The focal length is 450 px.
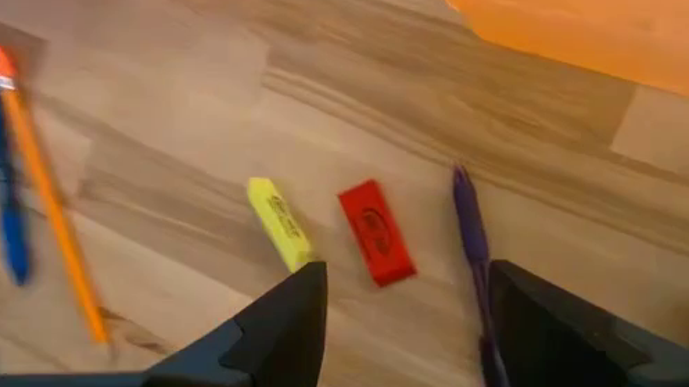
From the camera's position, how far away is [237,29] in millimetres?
239

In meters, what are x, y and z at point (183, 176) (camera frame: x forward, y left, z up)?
(0.249, 0.087, 0.009)

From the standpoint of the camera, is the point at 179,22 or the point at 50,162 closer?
the point at 179,22

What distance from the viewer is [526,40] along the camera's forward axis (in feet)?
0.653

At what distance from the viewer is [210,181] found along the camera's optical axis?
9.65 inches

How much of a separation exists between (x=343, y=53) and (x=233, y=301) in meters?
0.141

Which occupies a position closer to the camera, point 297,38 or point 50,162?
point 297,38

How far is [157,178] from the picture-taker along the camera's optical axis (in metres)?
0.254

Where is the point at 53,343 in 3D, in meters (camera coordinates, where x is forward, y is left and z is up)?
(0.276, 0.174, -0.090)

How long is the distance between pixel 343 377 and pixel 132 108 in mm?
186

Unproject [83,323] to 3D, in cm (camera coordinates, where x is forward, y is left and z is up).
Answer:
(26.9, 15.2, -7.7)

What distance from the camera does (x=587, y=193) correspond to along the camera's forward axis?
0.193 meters

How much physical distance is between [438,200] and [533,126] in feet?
0.177

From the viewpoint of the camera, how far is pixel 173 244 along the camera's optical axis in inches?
9.91

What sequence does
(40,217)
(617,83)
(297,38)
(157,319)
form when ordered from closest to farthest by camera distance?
(617,83), (297,38), (157,319), (40,217)

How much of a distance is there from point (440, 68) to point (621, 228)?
10.8 centimetres

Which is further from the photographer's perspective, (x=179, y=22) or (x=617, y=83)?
(x=179, y=22)

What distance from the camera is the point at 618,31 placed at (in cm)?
18.9

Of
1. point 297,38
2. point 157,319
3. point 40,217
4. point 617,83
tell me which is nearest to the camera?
point 617,83

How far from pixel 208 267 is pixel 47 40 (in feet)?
0.543

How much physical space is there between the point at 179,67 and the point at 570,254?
0.720 feet

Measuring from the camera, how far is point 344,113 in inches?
8.81

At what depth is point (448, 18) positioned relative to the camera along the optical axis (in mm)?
209
